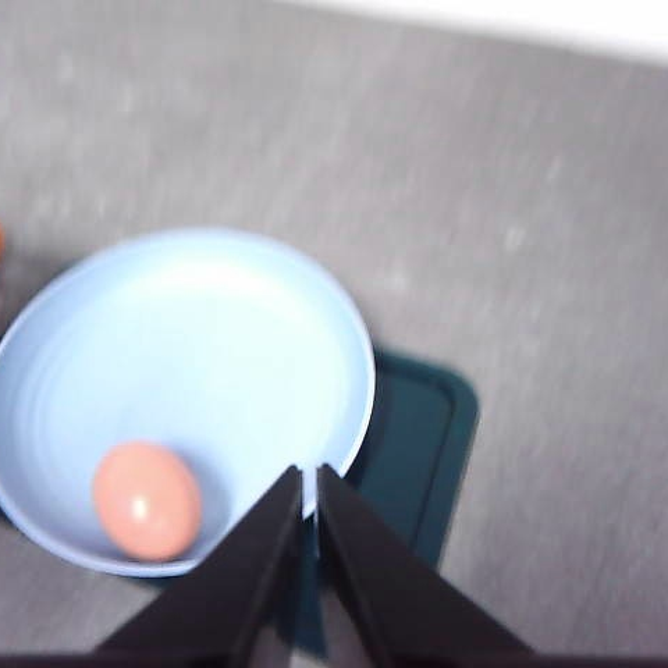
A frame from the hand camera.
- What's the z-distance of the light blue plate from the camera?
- ~36.4 cm
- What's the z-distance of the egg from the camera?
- ~26.9 cm
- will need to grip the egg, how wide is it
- ~4.6 cm
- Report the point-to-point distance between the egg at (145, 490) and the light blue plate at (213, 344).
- ~11.4 cm
